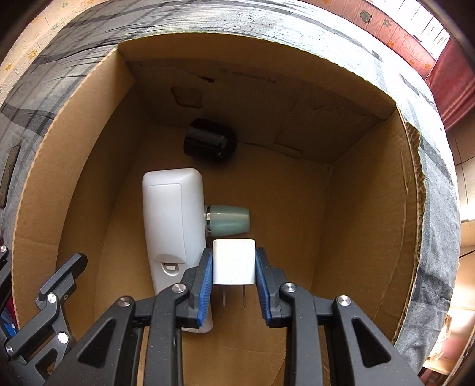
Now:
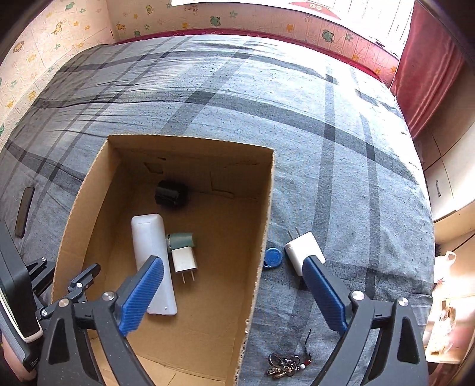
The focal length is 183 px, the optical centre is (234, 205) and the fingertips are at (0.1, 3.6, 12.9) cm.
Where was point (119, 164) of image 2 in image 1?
[129, 90]
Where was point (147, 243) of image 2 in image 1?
[173, 219]
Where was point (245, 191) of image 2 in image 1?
[324, 151]
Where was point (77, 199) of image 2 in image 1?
[46, 140]
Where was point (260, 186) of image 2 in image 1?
[346, 149]
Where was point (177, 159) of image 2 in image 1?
[232, 85]
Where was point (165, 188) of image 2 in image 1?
[203, 131]
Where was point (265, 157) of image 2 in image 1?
[382, 109]
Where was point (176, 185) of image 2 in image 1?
[221, 128]
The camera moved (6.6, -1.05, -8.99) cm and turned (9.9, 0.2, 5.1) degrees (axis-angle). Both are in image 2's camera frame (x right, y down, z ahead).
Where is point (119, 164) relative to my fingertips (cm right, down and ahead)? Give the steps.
Same point in image 1: (129, 90)
Lens distortion: too large to triangulate
Depth ≈ 21.5 cm
Right of the camera ≈ -16.1 cm
Down from the camera ≈ -5.7 cm
From the fingertips = (right, down, depth) − fingertips = (-16.1, -5.7, 21.5) − (0.1, 3.6, 12.9) = (-16.2, -9.3, 8.6) cm
Between the fingers? no
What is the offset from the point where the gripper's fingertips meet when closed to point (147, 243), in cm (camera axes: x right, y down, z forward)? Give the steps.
Same point in image 1: (173, 219)
Lens distortion: too large to triangulate
Depth ≈ 20.0 cm
Right of the camera ≈ -10.5 cm
Down from the camera ≈ 4.5 cm
From the fingertips = (right, down, depth) − fingertips = (-10.5, 4.5, 20.0) − (0.1, 3.6, 12.9) = (-10.6, 0.9, 7.1) cm
Between the fingers? no
